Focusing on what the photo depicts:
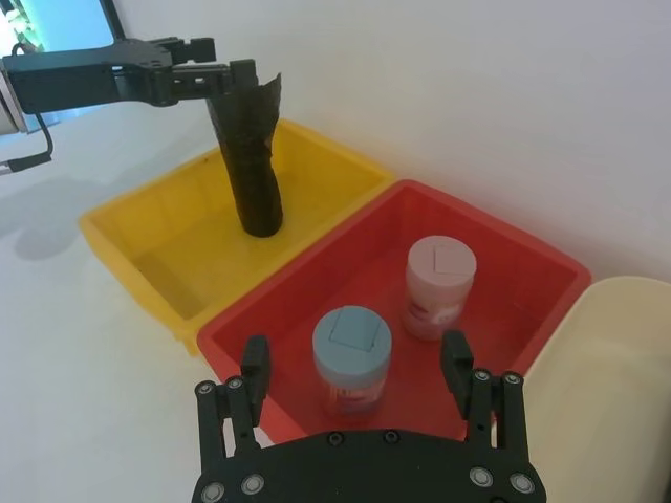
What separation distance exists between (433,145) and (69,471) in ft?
1.362

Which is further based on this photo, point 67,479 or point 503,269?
point 503,269

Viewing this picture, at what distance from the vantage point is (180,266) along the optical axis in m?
0.426

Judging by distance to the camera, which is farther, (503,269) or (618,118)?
(503,269)

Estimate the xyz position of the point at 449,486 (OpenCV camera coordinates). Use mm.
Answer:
(27, 57, 99)

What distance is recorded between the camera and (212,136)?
57.3 centimetres

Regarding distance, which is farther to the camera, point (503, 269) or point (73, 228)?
point (73, 228)

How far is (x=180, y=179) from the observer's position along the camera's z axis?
16.86 inches

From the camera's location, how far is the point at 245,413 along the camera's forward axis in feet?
0.452

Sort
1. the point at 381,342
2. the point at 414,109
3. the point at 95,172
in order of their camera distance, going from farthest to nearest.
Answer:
the point at 95,172, the point at 414,109, the point at 381,342

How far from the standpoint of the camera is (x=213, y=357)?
27.8 cm

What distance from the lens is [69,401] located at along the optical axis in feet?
1.087

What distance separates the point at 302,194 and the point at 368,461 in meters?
0.405

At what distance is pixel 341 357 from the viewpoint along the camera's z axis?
10.15 inches

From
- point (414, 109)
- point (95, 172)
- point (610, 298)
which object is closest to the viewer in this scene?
point (610, 298)

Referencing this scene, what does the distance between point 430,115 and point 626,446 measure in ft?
1.041

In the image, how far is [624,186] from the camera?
309mm

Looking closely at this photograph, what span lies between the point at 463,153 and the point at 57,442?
42.3 cm

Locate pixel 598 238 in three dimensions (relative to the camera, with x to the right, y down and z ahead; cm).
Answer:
(22.1, -1.1, 34.6)

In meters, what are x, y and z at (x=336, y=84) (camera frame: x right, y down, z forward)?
(-0.002, -0.188, 0.462)

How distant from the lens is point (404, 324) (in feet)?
1.181

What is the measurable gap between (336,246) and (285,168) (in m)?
0.193

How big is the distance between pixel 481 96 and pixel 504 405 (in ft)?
0.972
